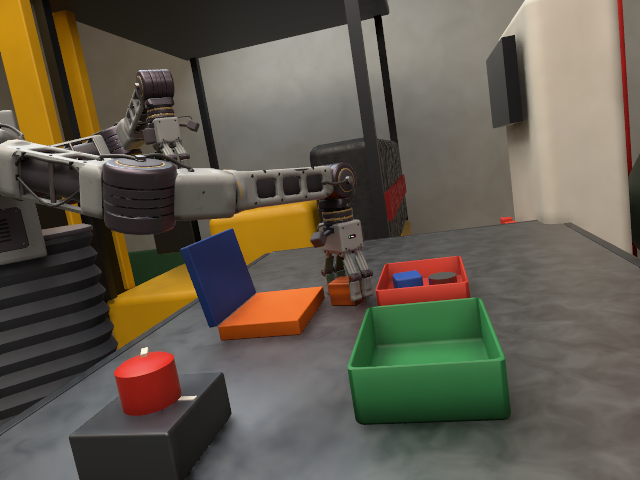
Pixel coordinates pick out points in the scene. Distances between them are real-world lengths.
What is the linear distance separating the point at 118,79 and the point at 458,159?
13.580ft

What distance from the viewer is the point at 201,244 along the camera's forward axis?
94.5cm

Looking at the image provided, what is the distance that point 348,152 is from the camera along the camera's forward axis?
2499mm

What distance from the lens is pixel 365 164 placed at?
8.174ft

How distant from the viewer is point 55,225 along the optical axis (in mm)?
2627

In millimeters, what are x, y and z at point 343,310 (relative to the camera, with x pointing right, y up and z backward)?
(48, -143, -982)

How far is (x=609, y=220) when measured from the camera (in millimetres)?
1472

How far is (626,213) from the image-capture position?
4.800 ft

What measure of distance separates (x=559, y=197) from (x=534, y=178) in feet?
0.424

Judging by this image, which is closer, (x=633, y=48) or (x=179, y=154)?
(x=179, y=154)

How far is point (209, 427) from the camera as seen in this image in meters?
0.560

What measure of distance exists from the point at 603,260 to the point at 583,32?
29.61 inches

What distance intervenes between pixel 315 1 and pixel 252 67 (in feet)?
7.250

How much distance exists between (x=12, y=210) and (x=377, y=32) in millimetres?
3666

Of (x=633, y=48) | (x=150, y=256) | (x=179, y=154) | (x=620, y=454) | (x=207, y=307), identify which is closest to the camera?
(x=620, y=454)

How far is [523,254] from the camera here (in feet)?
3.927

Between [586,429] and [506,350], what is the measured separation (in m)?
0.206

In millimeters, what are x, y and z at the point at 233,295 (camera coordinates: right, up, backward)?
(-181, -116, -1008)

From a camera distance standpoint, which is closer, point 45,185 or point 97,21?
point 45,185

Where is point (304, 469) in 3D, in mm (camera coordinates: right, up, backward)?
(-16, -231, -486)

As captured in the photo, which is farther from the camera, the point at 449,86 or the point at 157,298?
the point at 449,86

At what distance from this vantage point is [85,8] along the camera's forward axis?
2890 mm

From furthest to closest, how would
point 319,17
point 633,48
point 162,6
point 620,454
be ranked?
point 633,48, point 319,17, point 162,6, point 620,454
